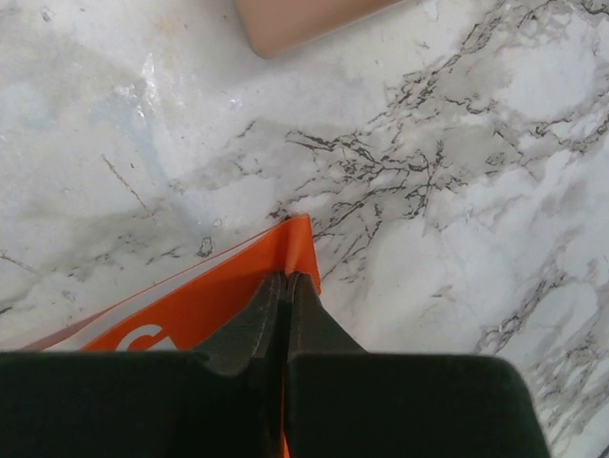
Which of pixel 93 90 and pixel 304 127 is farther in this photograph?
pixel 304 127

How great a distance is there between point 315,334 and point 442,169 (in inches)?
5.01

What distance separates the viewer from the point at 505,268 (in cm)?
22.1

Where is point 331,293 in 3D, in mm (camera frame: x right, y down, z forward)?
(12, 28, 170)

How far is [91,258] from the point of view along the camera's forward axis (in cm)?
12.5

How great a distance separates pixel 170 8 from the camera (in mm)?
120

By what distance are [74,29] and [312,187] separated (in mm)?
91

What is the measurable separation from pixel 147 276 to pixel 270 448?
0.265ft

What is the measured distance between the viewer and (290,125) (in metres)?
0.146

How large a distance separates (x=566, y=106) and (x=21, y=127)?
0.254m

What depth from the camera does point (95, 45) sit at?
114 millimetres

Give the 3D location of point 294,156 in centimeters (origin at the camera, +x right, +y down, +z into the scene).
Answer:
(-0.4, -2.7, 14.9)

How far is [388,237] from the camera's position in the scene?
0.178m

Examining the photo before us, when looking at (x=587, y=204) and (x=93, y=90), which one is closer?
(x=93, y=90)

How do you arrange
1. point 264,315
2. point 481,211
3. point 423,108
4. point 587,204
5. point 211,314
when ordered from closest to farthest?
point 264,315 < point 211,314 < point 423,108 < point 481,211 < point 587,204

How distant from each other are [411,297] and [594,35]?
179 millimetres

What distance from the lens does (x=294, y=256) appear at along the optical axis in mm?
150

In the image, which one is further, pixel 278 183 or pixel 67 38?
pixel 278 183

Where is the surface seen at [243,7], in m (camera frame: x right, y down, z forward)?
(-0.020, -0.071, 0.125)

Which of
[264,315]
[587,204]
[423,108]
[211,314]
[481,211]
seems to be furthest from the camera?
[587,204]

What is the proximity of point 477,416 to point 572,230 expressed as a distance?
26.6cm

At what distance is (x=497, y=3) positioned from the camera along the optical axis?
0.179 m

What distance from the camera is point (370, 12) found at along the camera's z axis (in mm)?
84
